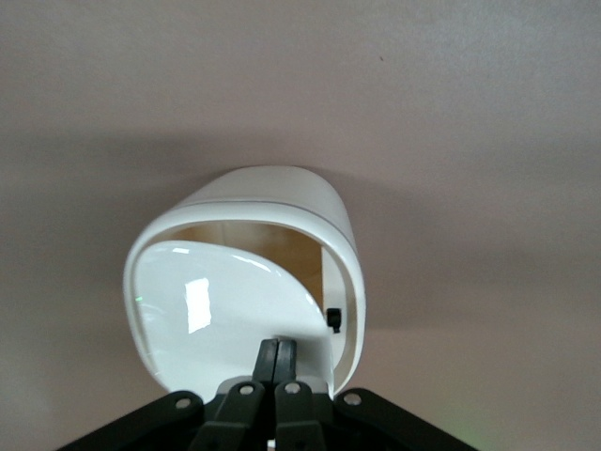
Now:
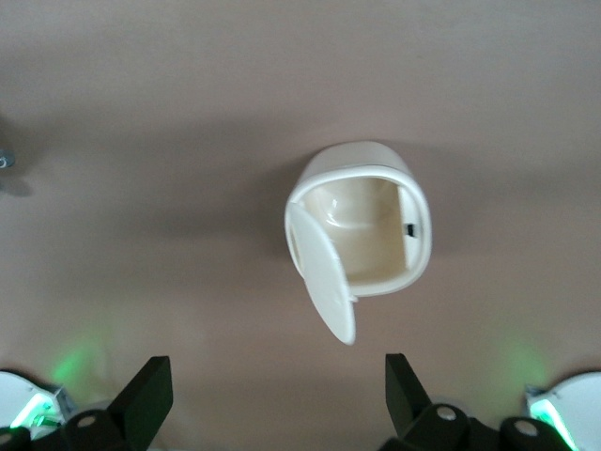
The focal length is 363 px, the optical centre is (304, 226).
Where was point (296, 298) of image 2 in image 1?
hidden
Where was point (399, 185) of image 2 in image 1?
[322, 245]
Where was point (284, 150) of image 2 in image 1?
[177, 162]
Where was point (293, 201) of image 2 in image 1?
[137, 245]
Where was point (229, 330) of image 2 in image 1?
[86, 400]
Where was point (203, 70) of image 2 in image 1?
[62, 23]
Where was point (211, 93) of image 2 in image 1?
[74, 60]
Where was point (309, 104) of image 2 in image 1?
[219, 101]
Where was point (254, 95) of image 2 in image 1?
[140, 74]
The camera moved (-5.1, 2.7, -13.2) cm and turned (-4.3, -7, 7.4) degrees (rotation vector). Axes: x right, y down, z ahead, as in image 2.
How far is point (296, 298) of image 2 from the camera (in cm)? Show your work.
In image 1: hidden, so can't triangulate
Estimated depth ≈ 54.0 cm
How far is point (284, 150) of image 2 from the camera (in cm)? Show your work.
In image 1: (177, 162)
Lens distortion: small
With the camera's turn undone = (177, 162) rotated by (4.3, 7, -7.4) degrees = (215, 150)
Parallax in x = 215 - 284 = -69 px
Pixels from centre = 215 - 304 = -89 px
Depth = (focal length · move right - pixels from centre · move ahead) / parallax = (363 · (-5.1) - (-89) · (-13.2)) / (-69) = (-1851.3 - 1174.8) / (-69) = -3026.1 / (-69) = 43.9 cm
